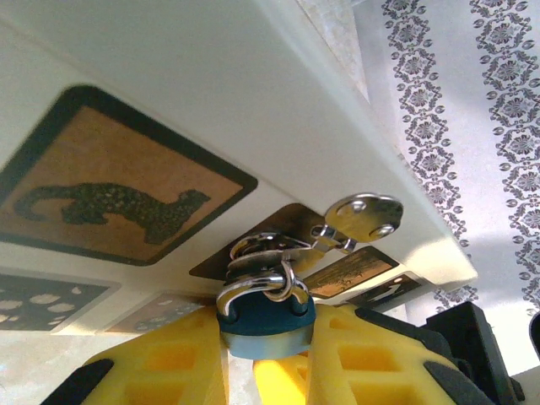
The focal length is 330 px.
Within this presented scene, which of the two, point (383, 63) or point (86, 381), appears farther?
point (383, 63)

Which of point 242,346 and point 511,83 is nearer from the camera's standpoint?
point 242,346

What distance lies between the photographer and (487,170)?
54.8 cm

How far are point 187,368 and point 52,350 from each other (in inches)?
4.17

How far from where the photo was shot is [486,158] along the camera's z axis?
54.7 cm

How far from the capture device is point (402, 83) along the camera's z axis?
0.611 meters

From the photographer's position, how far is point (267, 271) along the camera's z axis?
0.067 metres

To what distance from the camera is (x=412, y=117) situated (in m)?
0.607

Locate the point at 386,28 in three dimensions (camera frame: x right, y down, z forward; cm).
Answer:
(22.9, -33.3, 61.9)

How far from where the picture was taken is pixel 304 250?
6.8 centimetres

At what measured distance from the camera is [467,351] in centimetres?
13.6

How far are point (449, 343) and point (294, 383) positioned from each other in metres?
0.082

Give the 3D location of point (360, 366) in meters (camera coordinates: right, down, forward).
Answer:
(0.021, 0.036, 0.073)

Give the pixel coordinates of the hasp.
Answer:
[354,218]

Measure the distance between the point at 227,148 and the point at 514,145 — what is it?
2.088 ft

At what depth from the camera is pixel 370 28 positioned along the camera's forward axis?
634mm

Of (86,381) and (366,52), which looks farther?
(366,52)

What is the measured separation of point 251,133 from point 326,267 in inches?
2.03
